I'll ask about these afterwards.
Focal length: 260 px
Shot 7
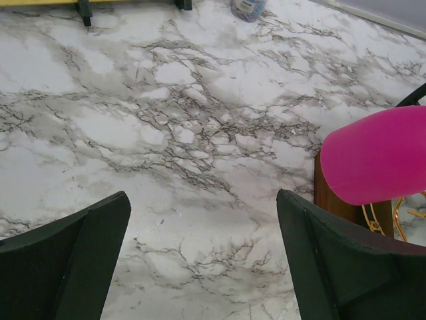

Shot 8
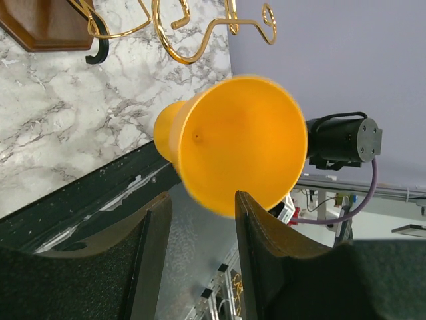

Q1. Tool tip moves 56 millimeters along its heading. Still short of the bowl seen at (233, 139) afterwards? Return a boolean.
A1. true

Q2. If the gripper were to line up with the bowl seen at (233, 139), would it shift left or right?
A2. right

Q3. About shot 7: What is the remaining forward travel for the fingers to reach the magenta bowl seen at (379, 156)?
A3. 60 millimeters

